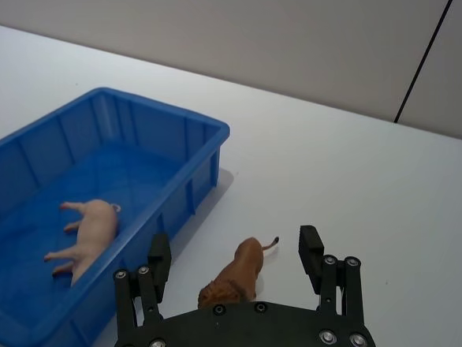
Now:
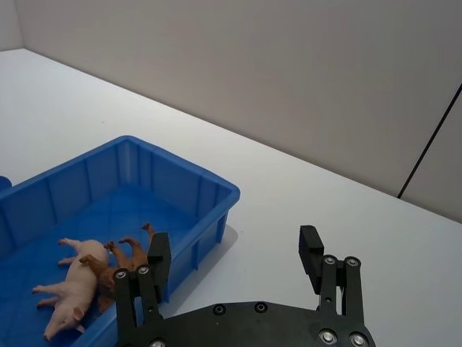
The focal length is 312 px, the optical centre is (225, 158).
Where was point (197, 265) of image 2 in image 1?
[194, 210]
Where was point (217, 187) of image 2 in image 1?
[204, 126]
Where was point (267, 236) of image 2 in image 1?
[264, 174]
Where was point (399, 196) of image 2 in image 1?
[395, 121]
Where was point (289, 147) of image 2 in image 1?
[277, 86]
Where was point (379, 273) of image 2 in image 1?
[382, 195]
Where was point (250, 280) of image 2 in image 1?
[250, 217]
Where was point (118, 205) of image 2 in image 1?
[104, 163]
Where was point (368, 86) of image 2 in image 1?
[354, 4]
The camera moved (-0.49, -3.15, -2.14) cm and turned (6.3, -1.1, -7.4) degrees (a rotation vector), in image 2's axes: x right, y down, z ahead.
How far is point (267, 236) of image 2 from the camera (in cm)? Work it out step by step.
Same point in image 1: (264, 174)
Lens distortion: small
Corrected for the turn = (264, 174) rotated by (-6.3, 1.1, 7.4) degrees = (266, 214)
Parallax in y = 214 - 236 = -22 px
Pixels from centre = 214 - 158 = 56 px
Depth = (focal length * move down - pixels from centre * move ahead) / parallax = (312 * (-3.15) - 56 * (-2.14)) / (-22) = (-982.8 - (-119.84)) / (-22) = -862.96 / (-22) = 39.2 cm
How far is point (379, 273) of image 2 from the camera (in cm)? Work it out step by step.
Same point in image 1: (382, 195)
Lens distortion: small
Corrected for the turn = (382, 195) rotated by (-6.3, 1.1, 7.4) degrees = (385, 252)
Parallax in y = 252 - 273 = -21 px
Pixels from centre = 252 - 158 = 94 px
Depth = (focal length * move down - pixels from centre * move ahead) / parallax = (312 * (-3.15) - 94 * (-2.14)) / (-21) = (-982.8 - (-201.16)) / (-21) = -781.64 / (-21) = 37.2 cm
